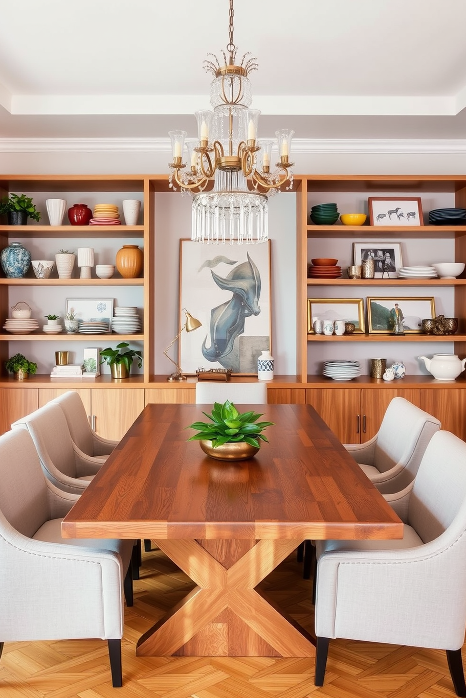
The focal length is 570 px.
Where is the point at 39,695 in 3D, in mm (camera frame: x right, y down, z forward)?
(-678, 1214, 2033)

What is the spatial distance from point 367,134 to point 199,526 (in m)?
3.56

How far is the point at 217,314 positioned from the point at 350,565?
9.50 feet

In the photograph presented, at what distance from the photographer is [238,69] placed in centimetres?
233

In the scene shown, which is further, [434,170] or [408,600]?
[434,170]

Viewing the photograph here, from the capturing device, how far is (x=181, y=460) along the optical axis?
7.79ft

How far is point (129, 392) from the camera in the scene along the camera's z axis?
13.9ft

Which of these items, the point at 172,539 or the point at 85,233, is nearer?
the point at 172,539

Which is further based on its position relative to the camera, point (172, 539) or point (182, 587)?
point (182, 587)

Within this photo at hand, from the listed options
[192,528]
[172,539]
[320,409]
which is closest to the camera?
[192,528]

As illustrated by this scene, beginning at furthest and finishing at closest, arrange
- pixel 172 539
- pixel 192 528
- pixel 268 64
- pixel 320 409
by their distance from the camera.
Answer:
1. pixel 320 409
2. pixel 268 64
3. pixel 172 539
4. pixel 192 528

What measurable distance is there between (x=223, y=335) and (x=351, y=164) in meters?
1.70

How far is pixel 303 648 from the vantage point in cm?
225

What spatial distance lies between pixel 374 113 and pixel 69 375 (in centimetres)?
290

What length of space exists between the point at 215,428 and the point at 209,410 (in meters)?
0.98

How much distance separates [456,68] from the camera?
341 centimetres

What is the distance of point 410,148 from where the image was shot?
4.50 m

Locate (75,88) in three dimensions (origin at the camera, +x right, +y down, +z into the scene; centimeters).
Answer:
(-103, -170, 370)

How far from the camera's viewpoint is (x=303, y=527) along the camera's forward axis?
5.70ft

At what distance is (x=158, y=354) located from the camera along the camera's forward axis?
4.68 meters

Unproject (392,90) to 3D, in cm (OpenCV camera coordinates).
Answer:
(105, -170, 375)

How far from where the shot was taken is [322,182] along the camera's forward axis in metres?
4.31

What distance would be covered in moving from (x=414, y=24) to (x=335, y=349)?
2.41 metres
